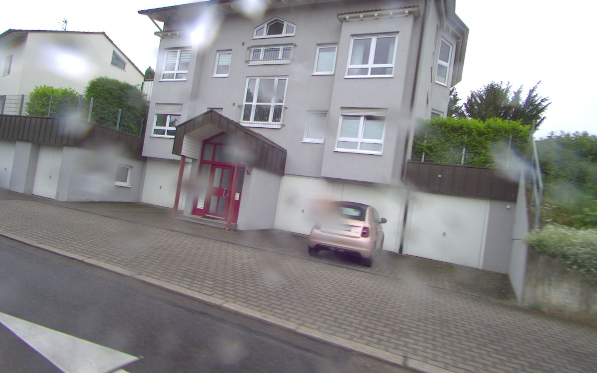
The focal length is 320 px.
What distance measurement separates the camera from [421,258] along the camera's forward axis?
1134cm

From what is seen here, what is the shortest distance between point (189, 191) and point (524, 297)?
11.1m

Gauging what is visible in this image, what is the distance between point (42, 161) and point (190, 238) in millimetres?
11119

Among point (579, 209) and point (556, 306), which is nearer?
point (556, 306)

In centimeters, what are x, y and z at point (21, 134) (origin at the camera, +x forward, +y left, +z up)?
(1482, 1285, 231)

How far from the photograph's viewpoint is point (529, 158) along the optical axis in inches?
379

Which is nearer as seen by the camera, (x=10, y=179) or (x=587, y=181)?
(x=587, y=181)

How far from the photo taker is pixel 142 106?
17.1m

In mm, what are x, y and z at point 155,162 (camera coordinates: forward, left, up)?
(16853, 7570, 1227)

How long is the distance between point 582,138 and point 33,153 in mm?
20547

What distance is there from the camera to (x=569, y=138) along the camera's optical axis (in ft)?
27.4

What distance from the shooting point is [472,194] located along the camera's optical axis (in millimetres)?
10847

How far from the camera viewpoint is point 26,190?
14.4m

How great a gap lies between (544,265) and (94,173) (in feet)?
52.9

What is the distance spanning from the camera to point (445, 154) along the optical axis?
1187cm

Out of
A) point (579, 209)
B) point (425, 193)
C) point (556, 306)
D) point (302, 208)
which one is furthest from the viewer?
point (302, 208)

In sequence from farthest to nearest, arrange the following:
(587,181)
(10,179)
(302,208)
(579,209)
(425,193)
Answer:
(10,179) > (302,208) > (425,193) > (587,181) > (579,209)

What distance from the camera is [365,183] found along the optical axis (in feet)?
40.9

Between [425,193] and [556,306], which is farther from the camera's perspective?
[425,193]

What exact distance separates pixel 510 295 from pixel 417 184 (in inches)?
207

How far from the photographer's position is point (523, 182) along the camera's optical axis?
30.8ft

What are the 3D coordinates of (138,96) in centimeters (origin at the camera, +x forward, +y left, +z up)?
(1690, 842, 451)

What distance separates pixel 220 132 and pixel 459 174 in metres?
8.78
